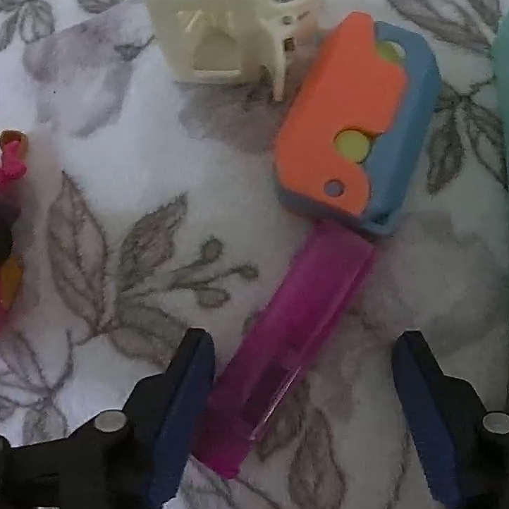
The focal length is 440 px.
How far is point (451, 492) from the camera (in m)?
0.06
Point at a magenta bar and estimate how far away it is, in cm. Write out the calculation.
Location: (328, 270)
Edges: (250, 330), (307, 367)
Apparent size = sqrt((307 - 250)^2 + (367 - 330)^2) = 68 px
Actual size: about 1.9 cm
Depth = focal length * actual size / apparent size = 440 * 1.9 / 68 = 12.3 cm
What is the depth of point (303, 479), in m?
0.12
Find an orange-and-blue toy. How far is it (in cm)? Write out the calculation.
Location: (352, 133)
Edges: (295, 100), (421, 144)
Apparent size = sqrt((421 - 295)^2 + (144 - 100)^2) = 133 px
Actual size: about 4.1 cm
Depth = focal length * actual size / apparent size = 440 * 4.1 / 133 = 13.6 cm
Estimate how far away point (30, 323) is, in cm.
13.0
